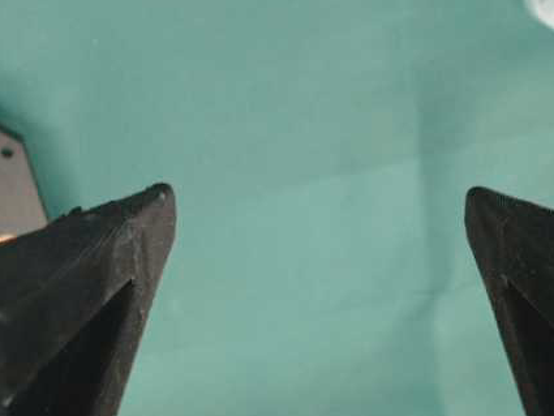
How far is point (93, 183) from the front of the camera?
1.354 ft

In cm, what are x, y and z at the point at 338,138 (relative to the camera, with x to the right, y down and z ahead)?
(3.1, -3.5, 42.0)

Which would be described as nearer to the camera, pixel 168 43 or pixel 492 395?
pixel 168 43

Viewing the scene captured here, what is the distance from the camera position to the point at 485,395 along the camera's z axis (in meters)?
0.507

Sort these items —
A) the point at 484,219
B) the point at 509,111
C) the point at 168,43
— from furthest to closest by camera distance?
the point at 509,111 → the point at 168,43 → the point at 484,219

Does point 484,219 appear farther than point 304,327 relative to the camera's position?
No

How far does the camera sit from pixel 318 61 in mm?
401

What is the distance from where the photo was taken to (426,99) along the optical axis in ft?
1.368

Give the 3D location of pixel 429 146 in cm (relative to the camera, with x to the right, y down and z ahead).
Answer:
(7.9, -3.2, 42.9)

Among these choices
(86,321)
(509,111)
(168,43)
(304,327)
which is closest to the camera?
(86,321)

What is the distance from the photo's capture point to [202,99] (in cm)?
40.1

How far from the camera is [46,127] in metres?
0.397

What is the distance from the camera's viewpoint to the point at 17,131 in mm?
395

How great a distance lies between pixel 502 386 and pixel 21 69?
13.06 inches

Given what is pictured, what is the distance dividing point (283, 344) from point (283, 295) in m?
0.033

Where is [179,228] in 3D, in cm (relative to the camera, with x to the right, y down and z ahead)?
(-5.0, 1.1, 43.0)

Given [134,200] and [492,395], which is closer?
[134,200]

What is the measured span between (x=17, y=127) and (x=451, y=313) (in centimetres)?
25.7

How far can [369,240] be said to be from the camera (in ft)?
1.472

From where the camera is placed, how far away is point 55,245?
0.123 meters

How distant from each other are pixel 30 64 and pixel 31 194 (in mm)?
61

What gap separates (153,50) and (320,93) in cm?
8.3
